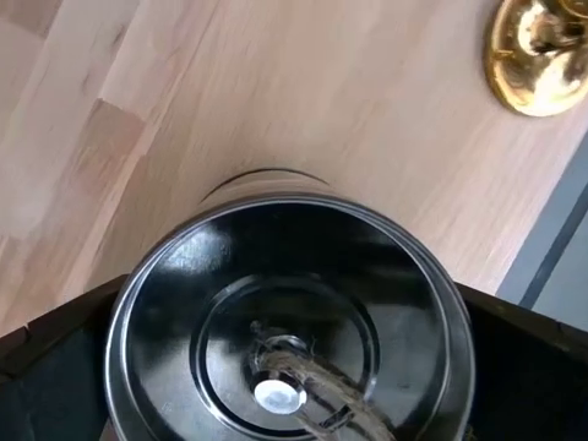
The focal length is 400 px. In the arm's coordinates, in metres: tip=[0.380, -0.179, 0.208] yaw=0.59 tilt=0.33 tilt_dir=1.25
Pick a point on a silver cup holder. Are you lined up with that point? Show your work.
Silver cup holder: pixel (284, 320)
Spot straight below the gripper: (287, 290)
Error right in the picture ≈ -0.009 m
Error up in the picture ≈ 0.001 m
Picture right, in the arm's axes = (cos(yaw), sin(yaw)) = (cos(0.59), sin(0.59)) = (0.831, 0.556)
Picture up, in the arm's axes = (-sin(yaw), cos(yaw)) = (-0.556, 0.831)
Move = error right × picture right + error up × picture up = -0.009 × (0.831, 0.556) + 0.001 × (-0.556, 0.831) = (-0.008, -0.004) m
New position = tip + move = (0.380, -0.179) + (-0.008, -0.004) = (0.372, -0.183) m
Length of the move = √((-0.008)² + (-0.004)²) = 0.009 m
Lined up (within 0.02 m)? 0.009 < 0.02, so yes
